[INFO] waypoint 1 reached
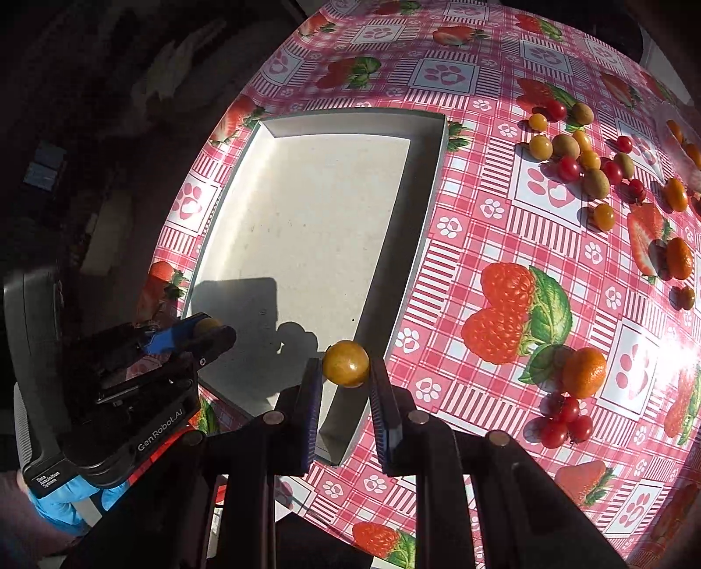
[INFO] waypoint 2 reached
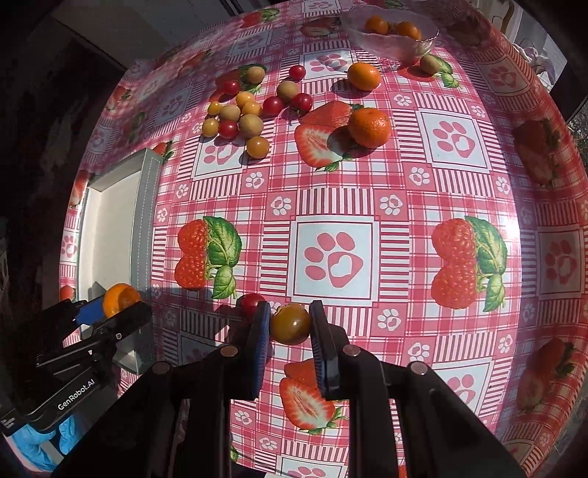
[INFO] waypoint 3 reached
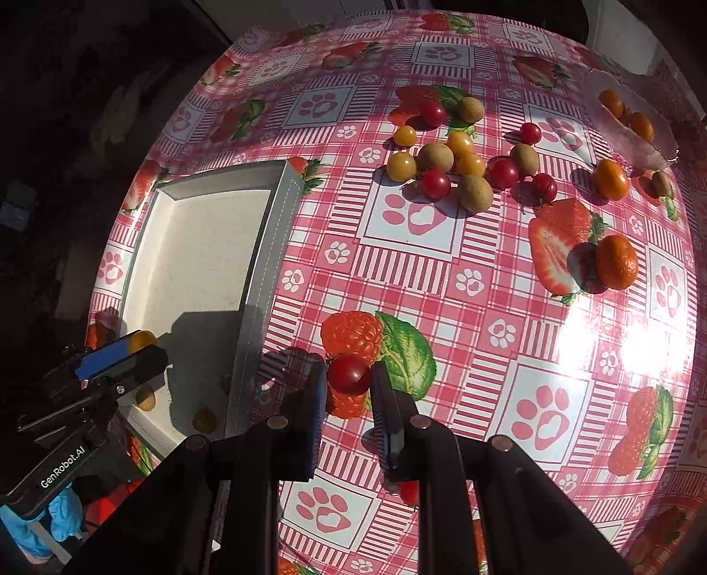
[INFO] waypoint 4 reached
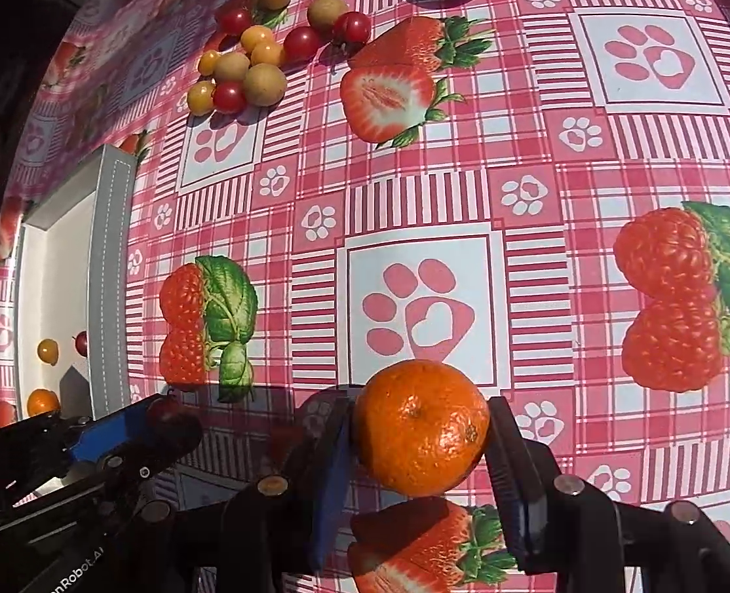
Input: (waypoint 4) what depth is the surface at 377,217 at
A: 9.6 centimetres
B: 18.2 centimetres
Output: B: 18.2 centimetres
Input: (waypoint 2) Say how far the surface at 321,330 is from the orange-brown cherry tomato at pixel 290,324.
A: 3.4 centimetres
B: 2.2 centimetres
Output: B: 2.2 centimetres
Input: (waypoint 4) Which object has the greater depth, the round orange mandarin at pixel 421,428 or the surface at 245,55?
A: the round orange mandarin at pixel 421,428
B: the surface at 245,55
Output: B: the surface at 245,55
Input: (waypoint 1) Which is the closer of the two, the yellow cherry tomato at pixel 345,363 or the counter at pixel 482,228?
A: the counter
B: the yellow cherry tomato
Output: B: the yellow cherry tomato
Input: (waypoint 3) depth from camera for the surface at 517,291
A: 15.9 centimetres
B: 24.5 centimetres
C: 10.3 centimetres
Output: A: 15.9 centimetres
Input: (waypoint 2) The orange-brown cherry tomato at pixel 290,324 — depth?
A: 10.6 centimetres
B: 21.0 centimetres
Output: A: 10.6 centimetres
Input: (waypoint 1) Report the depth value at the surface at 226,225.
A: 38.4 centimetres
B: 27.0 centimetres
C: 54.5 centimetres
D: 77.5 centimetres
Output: B: 27.0 centimetres
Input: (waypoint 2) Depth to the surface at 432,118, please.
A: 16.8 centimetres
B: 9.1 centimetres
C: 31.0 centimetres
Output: A: 16.8 centimetres
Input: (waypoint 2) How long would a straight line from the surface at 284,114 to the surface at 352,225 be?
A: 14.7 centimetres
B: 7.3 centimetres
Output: A: 14.7 centimetres
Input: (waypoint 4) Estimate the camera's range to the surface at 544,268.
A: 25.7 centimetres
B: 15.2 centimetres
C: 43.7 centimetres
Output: B: 15.2 centimetres
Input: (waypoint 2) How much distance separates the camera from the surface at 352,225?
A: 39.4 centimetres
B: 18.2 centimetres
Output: B: 18.2 centimetres
